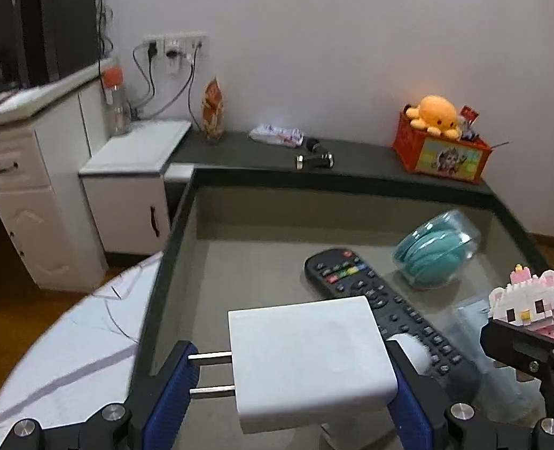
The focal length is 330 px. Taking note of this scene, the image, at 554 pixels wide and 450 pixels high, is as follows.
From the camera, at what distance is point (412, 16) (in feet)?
3.086

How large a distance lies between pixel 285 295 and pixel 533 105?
153.9 centimetres

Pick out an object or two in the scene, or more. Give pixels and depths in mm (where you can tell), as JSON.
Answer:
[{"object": "clear case", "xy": [436, 251]}, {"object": "white plug-in charger", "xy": [307, 363], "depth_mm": 91}, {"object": "low dark shelf", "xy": [345, 159], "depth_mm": 1110}, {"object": "black remote control", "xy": [361, 283], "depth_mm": 220}, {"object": "grey storage tray", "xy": [180, 219], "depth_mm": 211}]

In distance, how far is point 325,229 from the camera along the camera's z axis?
0.924ft

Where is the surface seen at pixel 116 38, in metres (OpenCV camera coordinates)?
(-0.606, -0.727, 0.998)

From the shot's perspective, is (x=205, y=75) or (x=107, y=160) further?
(x=205, y=75)

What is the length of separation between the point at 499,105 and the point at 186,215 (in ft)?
4.698

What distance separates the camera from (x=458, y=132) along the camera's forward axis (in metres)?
1.045

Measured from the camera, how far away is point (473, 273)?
0.258 meters

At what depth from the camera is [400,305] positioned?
206 mm

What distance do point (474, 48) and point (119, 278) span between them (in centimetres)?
137.3

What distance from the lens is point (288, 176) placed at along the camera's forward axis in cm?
26.5

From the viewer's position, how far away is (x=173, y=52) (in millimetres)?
1041

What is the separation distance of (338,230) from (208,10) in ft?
3.496

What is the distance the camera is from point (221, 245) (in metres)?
0.265

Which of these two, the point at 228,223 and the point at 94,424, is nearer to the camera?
the point at 94,424

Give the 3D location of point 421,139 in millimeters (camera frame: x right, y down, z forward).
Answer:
(484, -300, 1018)
